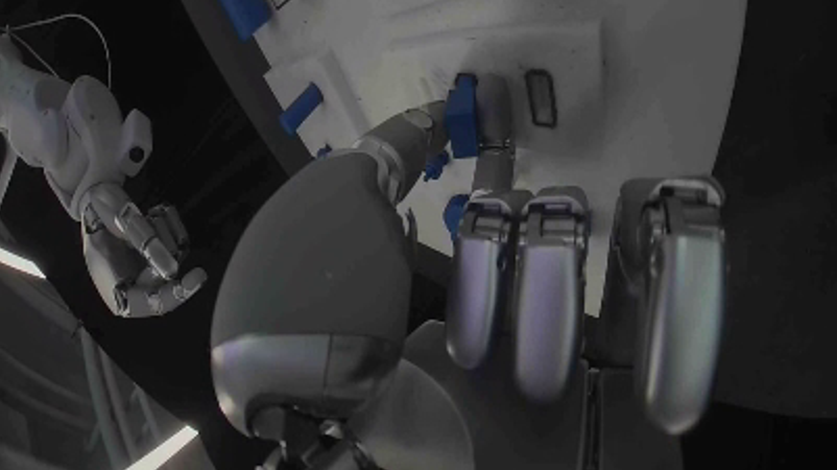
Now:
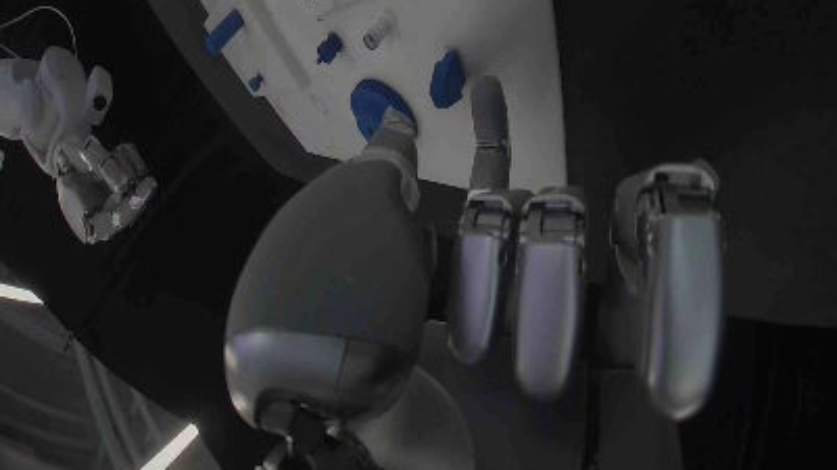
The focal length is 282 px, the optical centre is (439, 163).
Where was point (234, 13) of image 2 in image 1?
[312, 88]
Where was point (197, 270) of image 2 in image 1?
[216, 285]
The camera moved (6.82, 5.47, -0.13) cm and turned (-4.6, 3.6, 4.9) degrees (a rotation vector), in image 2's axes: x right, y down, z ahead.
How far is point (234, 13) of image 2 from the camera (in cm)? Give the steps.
Match in image 1: (312, 88)
Lens distortion: too large to triangulate
Estimated depth ≈ 20.7 cm
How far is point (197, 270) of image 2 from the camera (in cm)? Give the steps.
Match in image 1: (216, 285)
Lens distortion: too large to triangulate
Estimated depth ≈ 90.9 cm
